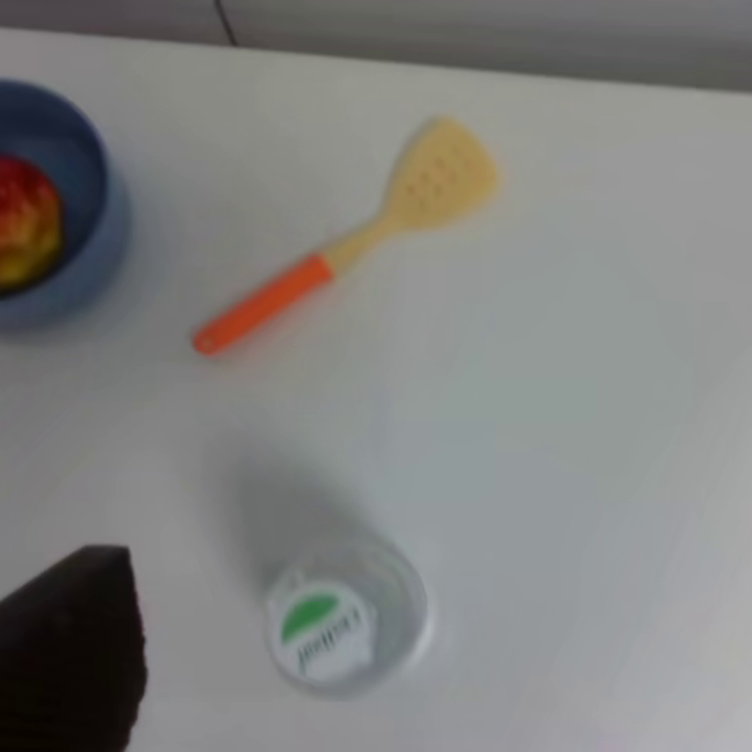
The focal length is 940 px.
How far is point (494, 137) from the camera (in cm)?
52.0
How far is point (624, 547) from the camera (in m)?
0.477
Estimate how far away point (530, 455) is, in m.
0.484
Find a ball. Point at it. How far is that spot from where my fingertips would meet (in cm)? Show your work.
Where the fingertips would meet: at (528, 623), depth ≈ 12.0 cm
Ball: at (25, 220), depth ≈ 45.2 cm
Forward = object depth - fingertip depth = 45.2 - 12.0 = 33.2 cm
Right of the fingertips ≈ -22.5 cm
Down from the fingertips ≈ -10.7 cm
Distance = √(forward² + right² + down²) = √(33.2² + (-22.5)² + (-10.7)²) = 41.5 cm
